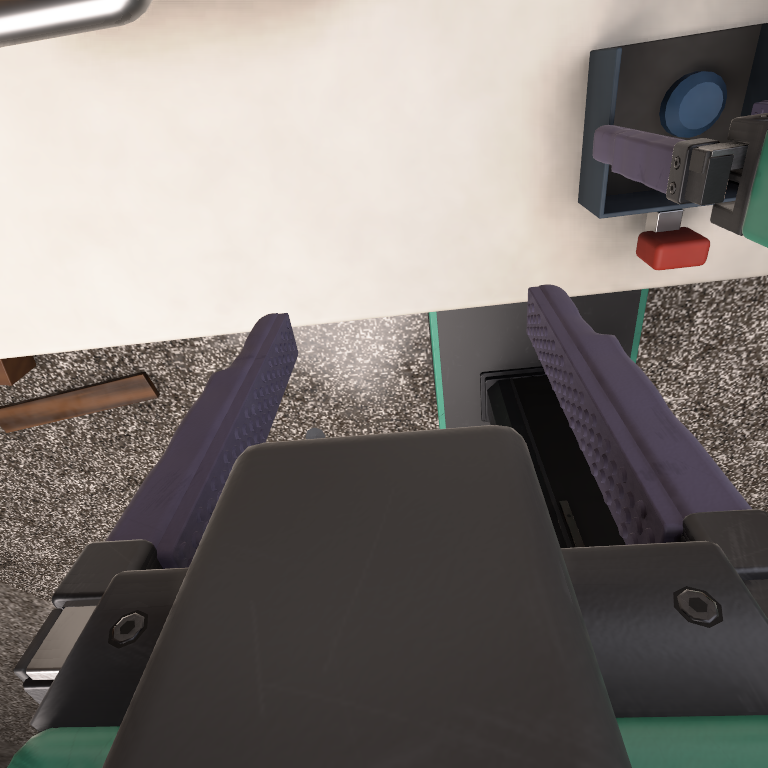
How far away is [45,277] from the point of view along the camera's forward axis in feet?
1.27

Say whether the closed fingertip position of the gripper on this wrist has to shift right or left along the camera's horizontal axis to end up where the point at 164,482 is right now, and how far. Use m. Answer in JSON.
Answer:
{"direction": "left", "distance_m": 0.053}

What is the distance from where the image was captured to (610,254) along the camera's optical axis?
1.188 feet

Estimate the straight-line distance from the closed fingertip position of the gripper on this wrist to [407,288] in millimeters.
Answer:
222

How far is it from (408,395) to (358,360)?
170mm

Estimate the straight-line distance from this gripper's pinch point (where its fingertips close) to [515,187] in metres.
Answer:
0.22

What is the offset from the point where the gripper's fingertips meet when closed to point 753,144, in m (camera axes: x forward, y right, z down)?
(0.001, 0.121, -0.062)

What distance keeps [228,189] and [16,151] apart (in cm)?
14.7

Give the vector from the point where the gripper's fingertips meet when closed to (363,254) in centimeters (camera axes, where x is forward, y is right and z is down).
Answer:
(20.1, -2.4, -7.8)

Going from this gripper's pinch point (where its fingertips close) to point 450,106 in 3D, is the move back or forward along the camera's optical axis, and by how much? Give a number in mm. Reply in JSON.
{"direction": "forward", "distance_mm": 146}

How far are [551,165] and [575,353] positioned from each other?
0.860 ft

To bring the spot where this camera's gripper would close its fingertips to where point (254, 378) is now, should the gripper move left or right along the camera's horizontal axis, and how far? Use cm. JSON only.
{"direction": "left", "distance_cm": 4.3}

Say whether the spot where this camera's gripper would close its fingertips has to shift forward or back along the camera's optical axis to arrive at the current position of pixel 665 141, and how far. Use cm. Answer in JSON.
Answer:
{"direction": "forward", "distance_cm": 4.1}

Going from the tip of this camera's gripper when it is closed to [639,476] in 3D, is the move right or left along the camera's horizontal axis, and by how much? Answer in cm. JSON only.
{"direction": "right", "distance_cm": 3.6}

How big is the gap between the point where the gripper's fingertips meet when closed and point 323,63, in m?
0.23

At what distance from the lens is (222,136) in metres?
0.33

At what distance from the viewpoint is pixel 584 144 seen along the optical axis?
31.8cm

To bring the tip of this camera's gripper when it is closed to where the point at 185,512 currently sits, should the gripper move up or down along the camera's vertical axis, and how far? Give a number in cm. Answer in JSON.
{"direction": "down", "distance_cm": 4.6}

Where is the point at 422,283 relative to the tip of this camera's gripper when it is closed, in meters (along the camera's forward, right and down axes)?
(0.212, 0.022, -0.058)

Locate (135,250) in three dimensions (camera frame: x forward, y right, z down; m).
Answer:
(0.372, -0.192, -0.103)
